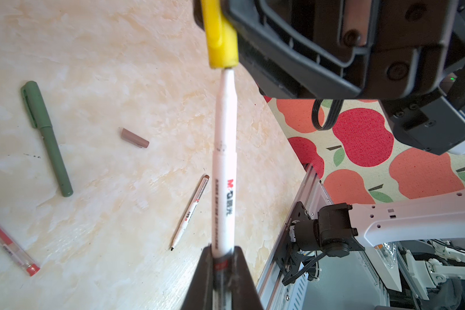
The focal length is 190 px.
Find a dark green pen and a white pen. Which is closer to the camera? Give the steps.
Dark green pen: pixel (37, 111), depth ≈ 22.5 cm
White pen: pixel (188, 215), depth ≈ 31.0 cm
Compare the depths: 22.5 < 31.0
Answer: dark green pen
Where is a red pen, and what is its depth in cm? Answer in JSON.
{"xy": [14, 251], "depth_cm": 18.2}
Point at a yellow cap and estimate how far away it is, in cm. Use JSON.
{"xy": [220, 31], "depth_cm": 7.0}
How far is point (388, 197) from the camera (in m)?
0.62
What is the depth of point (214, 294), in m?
0.08
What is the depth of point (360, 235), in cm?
36.2
